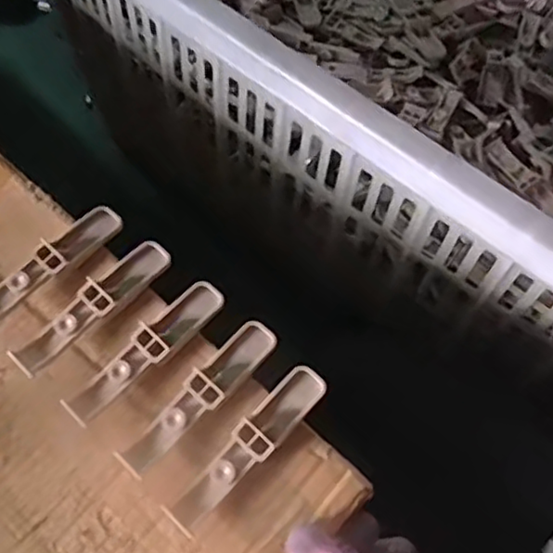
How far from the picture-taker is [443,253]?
501mm

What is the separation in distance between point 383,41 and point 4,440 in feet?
1.555

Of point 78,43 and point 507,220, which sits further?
point 78,43

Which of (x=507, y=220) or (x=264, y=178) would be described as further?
(x=264, y=178)

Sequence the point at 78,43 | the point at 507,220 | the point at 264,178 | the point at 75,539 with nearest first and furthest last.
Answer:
1. the point at 75,539
2. the point at 507,220
3. the point at 264,178
4. the point at 78,43

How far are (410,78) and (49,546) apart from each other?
474mm

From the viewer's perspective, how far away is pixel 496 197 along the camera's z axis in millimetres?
382

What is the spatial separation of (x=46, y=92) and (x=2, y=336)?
1.926ft

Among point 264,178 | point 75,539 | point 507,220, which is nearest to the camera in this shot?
point 75,539

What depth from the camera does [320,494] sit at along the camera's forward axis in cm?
33.7

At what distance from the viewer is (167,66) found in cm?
56.6

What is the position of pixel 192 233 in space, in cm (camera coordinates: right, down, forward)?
(-10.1, -5.2, 80.1)

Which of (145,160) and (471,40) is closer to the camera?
(471,40)

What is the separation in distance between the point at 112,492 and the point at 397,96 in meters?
0.419

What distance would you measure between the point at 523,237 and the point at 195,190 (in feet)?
1.511

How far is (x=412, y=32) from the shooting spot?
0.625 m

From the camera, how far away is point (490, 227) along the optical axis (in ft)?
1.254

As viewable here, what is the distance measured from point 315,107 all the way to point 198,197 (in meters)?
0.374

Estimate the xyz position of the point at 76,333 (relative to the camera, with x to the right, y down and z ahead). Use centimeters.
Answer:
(-10.7, 3.0, 36.0)

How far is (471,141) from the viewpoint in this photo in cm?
58.9

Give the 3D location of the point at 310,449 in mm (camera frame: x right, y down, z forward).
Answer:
(17, 88, 346)

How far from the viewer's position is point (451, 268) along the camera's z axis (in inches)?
19.80

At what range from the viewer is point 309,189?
0.545 metres
